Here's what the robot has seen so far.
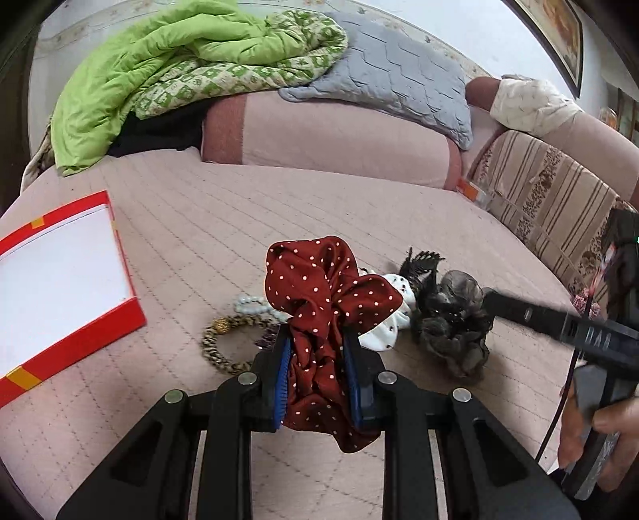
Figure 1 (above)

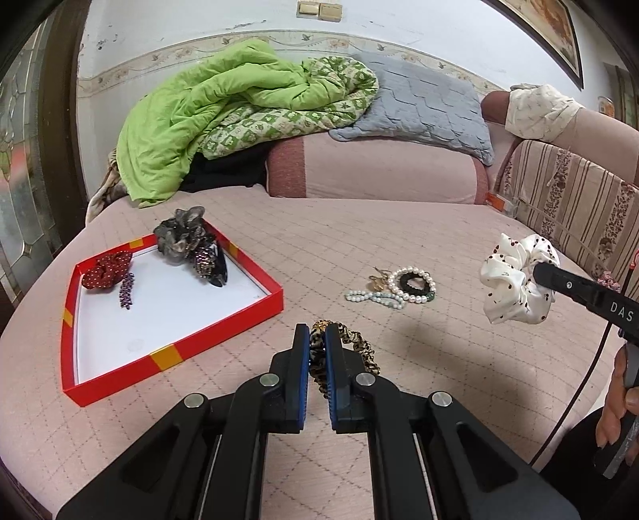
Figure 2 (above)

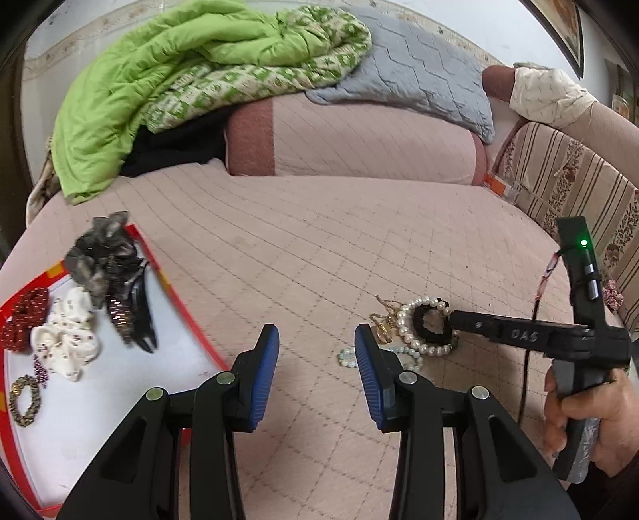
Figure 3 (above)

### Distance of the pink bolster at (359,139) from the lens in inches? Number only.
20.0

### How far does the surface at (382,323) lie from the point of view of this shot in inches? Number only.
9.0

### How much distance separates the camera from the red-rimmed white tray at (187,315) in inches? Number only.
6.9

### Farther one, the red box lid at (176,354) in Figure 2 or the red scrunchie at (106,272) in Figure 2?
red scrunchie

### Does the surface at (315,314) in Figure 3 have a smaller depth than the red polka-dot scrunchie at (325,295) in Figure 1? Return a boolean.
false

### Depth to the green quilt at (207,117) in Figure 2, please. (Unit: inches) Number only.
21.6

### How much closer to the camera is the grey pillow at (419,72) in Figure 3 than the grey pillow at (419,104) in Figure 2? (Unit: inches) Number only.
6.5

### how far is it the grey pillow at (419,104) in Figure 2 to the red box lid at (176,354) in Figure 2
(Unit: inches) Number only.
35.2

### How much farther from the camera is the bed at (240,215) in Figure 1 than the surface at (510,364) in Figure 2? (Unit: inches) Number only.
4.7

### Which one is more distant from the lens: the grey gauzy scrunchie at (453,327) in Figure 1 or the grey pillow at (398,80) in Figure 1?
grey pillow

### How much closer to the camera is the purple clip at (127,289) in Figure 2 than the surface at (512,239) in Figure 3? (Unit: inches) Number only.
6.4

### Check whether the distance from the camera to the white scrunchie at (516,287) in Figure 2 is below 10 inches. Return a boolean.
true

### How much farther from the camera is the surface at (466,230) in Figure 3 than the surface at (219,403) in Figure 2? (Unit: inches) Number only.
13.3

